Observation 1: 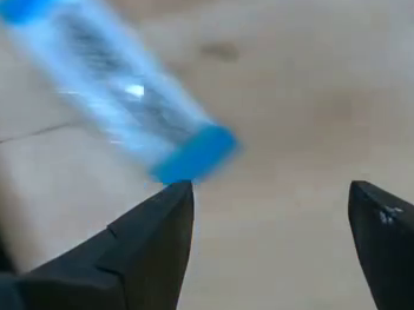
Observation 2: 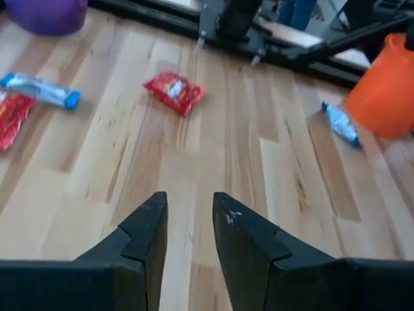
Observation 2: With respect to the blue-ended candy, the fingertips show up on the left side of the frame.
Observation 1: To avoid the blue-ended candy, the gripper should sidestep right.
